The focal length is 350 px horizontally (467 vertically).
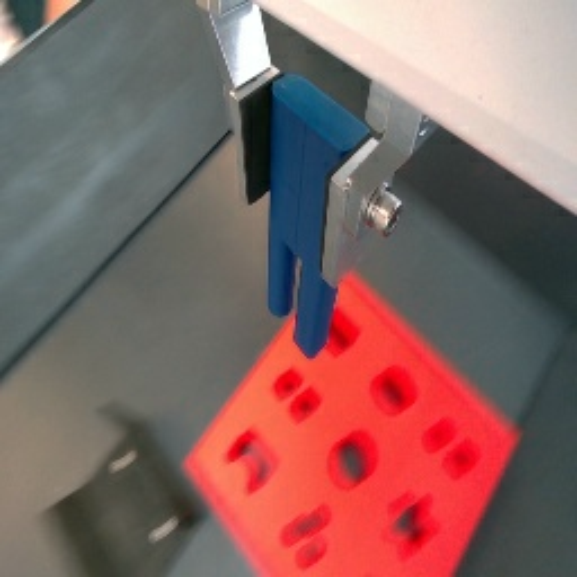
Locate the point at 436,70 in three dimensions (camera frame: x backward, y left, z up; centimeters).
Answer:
(-7.0, -3.1, 3.3)

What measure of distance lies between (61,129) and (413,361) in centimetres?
48.7

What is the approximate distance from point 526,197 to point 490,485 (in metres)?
0.238

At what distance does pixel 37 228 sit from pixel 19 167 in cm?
5.9

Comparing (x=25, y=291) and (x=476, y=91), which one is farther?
(x=25, y=291)

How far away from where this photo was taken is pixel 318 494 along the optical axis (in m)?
0.336

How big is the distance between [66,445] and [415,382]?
0.406 meters

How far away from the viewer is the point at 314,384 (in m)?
0.371

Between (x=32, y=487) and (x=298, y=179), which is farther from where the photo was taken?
(x=32, y=487)

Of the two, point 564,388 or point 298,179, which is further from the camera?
point 564,388

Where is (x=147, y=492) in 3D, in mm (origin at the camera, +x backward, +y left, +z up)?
(-387, 149, -170)

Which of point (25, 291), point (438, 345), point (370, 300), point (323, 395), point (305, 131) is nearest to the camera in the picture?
point (305, 131)

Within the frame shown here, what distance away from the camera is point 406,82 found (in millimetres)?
75

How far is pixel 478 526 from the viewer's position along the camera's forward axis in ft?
1.147

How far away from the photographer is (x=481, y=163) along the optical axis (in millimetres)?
410

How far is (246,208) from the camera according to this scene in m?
0.512

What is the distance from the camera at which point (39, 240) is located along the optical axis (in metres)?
0.455

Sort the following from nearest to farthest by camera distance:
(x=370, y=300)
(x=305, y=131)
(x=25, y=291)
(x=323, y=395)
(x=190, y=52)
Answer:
(x=305, y=131), (x=323, y=395), (x=370, y=300), (x=25, y=291), (x=190, y=52)

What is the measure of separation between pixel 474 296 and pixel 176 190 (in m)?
0.429

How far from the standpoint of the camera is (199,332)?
0.453 meters

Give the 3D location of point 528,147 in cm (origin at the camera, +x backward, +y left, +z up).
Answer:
(-6.4, -4.5, 1.9)

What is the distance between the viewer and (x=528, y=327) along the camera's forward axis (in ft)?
1.391

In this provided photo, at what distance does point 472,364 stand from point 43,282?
54.7 centimetres
